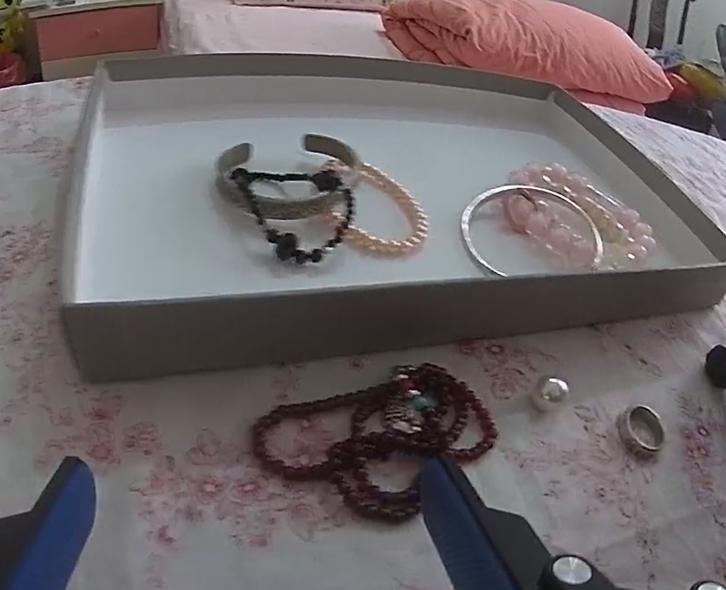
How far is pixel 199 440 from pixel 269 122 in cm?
20.4

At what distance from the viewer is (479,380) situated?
0.610ft

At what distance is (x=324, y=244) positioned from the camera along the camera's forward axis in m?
0.208

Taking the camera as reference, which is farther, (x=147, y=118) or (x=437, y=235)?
(x=147, y=118)

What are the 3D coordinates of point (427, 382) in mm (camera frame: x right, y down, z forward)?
(22, 28, 175)

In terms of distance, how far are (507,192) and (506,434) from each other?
5.35 inches

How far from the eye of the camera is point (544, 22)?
3.847ft

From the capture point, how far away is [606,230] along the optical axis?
272 millimetres

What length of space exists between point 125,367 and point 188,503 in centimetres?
4.7

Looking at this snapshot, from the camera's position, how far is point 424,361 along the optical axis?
187 millimetres

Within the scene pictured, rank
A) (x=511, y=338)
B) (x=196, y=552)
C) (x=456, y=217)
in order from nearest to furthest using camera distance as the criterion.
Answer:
(x=196, y=552), (x=511, y=338), (x=456, y=217)

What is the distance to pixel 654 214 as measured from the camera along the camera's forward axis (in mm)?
302

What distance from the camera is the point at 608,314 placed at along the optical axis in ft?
0.716

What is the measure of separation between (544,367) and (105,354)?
15.5 cm

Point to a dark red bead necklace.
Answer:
[371,436]

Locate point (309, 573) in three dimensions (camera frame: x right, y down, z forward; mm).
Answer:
(-11, 71, 125)

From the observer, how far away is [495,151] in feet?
1.064

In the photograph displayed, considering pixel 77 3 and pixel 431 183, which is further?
pixel 77 3
